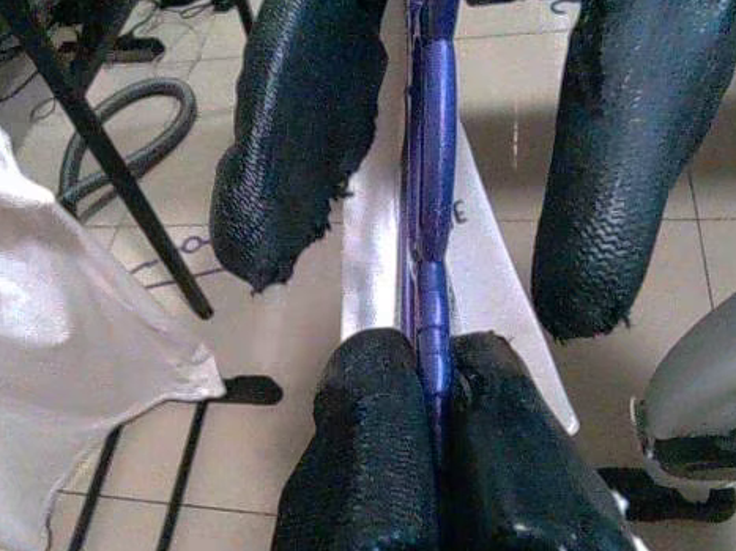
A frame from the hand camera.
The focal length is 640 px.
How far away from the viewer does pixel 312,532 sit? 6.0 cm.
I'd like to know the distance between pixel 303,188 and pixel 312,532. 6.0 cm.
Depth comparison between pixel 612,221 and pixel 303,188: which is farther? Pixel 303,188.
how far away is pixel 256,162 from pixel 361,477 5.5 cm.
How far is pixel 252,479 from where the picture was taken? 95.0 cm.
